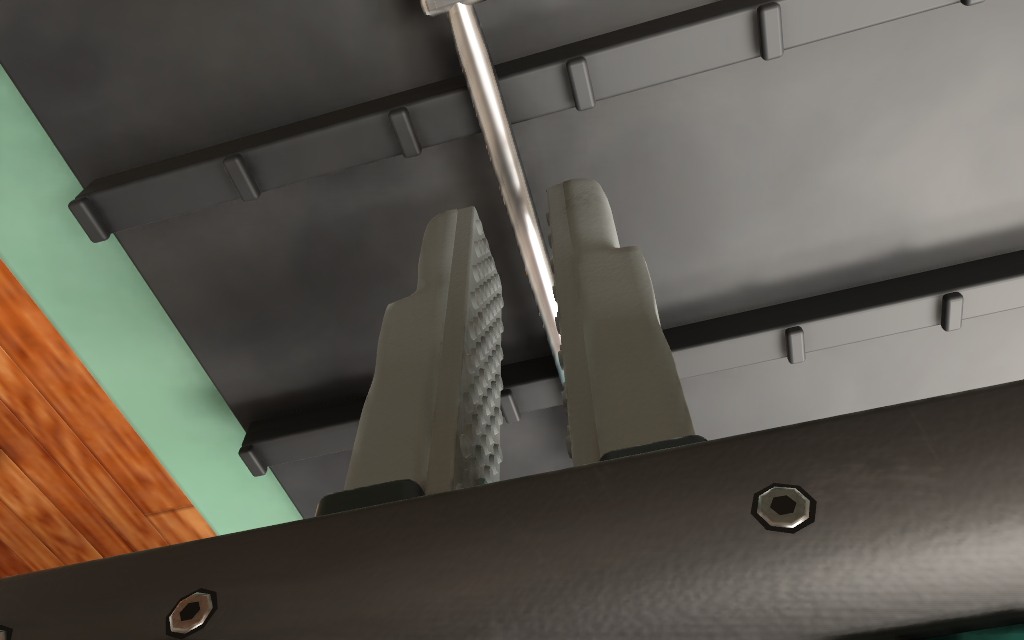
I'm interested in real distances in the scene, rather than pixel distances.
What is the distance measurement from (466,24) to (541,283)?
5.7cm

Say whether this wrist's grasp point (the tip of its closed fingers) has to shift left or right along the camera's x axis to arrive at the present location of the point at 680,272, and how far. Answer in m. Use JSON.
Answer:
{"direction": "right", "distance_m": 0.039}

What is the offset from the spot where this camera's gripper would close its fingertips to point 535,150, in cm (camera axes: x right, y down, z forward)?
(0.3, -2.1, 1.4)

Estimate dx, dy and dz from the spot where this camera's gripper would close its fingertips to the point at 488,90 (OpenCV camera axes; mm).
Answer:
(-7, -27, -10)

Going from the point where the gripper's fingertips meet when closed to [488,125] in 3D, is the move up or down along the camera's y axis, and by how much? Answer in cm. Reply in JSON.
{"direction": "up", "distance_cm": 2.1}

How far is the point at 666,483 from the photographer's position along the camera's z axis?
0.063 meters

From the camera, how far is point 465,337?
113 mm

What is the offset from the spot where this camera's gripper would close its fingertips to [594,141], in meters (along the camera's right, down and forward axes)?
(0.016, -0.022, 0.013)

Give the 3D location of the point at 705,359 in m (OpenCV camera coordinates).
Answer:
(0.048, 0.010, 0.187)

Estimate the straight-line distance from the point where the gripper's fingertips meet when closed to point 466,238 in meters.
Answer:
0.019

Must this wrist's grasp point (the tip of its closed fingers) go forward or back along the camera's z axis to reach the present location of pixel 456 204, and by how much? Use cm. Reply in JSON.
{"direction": "forward", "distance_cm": 2.1}

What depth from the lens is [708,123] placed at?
16.2cm

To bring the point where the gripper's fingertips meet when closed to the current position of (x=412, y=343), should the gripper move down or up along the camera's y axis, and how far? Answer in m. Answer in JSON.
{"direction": "down", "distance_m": 0.020}

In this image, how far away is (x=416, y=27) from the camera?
0.151 m

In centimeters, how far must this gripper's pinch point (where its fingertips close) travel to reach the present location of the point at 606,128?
3.3

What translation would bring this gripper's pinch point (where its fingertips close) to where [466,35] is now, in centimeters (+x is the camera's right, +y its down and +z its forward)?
(-1.0, -3.5, -1.6)

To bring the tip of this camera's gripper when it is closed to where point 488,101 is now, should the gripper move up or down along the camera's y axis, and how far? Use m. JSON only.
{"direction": "up", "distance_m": 0.025}

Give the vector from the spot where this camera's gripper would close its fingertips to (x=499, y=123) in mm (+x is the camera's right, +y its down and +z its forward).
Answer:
(-5, -21, -6)
